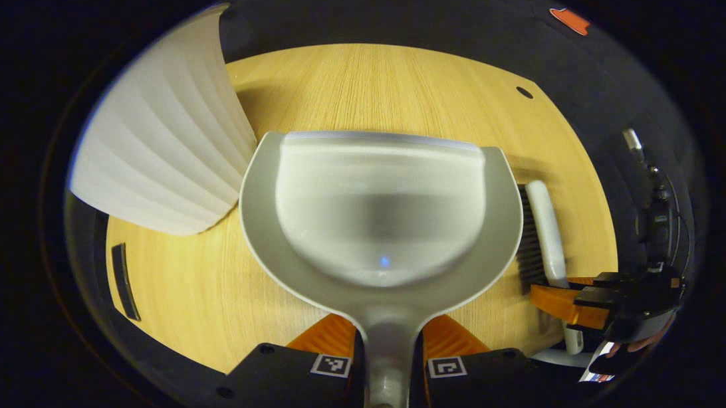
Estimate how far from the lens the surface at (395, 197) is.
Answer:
about 6.4 in
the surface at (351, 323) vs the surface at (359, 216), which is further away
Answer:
the surface at (359, 216)
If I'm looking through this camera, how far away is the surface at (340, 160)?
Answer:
about 6.6 in
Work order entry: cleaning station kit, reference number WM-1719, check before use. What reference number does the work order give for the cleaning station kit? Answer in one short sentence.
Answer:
The reference number is WM-1719.
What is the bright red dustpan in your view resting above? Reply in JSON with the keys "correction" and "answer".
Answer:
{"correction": "The dustpan is pale grey or white, not bright red", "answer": "a light wood-grain tabletop"}
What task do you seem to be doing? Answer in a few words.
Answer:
Sweeping with brush and dustpan
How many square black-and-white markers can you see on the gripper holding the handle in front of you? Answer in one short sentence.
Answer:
There are two square markers on the gripper.
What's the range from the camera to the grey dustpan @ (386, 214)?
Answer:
about 6.3 in
